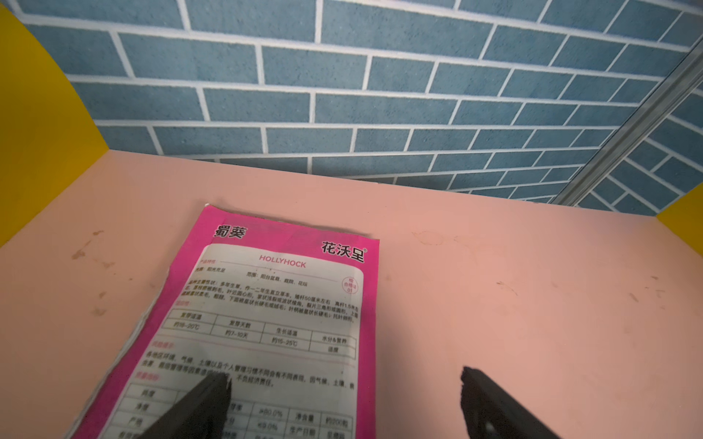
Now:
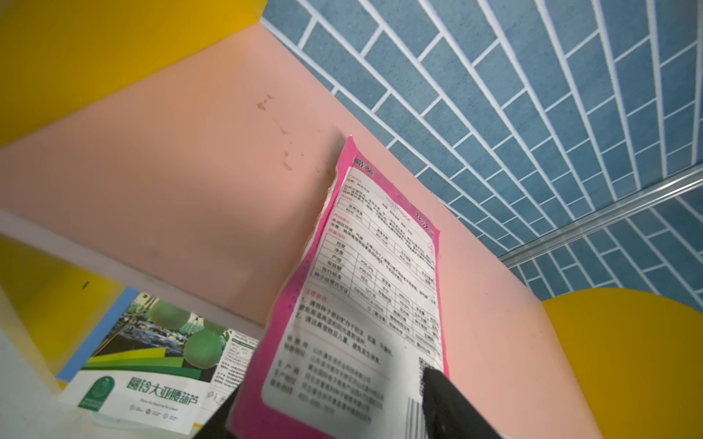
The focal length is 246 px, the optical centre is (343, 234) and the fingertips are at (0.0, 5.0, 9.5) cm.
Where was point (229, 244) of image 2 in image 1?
out of view
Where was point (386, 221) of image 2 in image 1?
[252, 296]
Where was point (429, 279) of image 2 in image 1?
[338, 342]
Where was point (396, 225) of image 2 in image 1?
[271, 292]
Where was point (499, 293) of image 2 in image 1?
[535, 265]
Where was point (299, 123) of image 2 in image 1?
[136, 235]
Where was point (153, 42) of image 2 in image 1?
out of view
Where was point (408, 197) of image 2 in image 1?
[321, 220]
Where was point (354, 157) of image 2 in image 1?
[216, 228]
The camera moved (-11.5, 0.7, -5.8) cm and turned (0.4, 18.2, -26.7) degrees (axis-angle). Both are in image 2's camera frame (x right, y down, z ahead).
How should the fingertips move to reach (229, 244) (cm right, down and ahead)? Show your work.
Same point in image 1: out of view, so can't triangulate
Depth ≈ 8.9 cm
Right of the camera = (x - centre x) * depth / focal length = (229 - 343) * 8.9 / 246 = -4.1 cm
Down from the camera = (y - centre y) * depth / focal length = (244 - 234) * 8.9 / 246 = 0.4 cm
From the fingertips = (right, down, depth) - fingertips = (-4.1, 0.4, 8.9) - (0.0, 5.0, 9.5) = (-4.1, -4.6, -0.6) cm
Would closing now pinch that exact spot? no
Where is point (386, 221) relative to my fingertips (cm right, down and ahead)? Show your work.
Same point in image 1: (252, 296)
Lens distortion: small
Corrected for the turn = (252, 296) rotated by (-0.4, -18.2, 26.7) degrees = (125, 233)
Disparity in x = 125 - 386 = -261 px
Pixels from centre = 125 - 343 = -218 px
Depth = (focal length * move right - pixels from centre * move ahead) / disparity = (246 * (-11.5) - (-218) * (-5.8)) / (-261) = (-2829 - 1264.4) / (-261) = -4093.4 / (-261) = 15.7 cm
Right of the camera = (x - centre x) * depth / focal length = (386 - 343) * 15.7 / 246 = 2.7 cm
Down from the camera = (y - centre y) * depth / focal length = (221 - 234) * 15.7 / 246 = -0.8 cm
From the fingertips = (right, down, depth) - fingertips = (2.7, -0.8, 15.7) - (0.0, 5.0, 9.5) = (2.7, -5.8, 6.2) cm
Would closing now pinch that exact spot? no
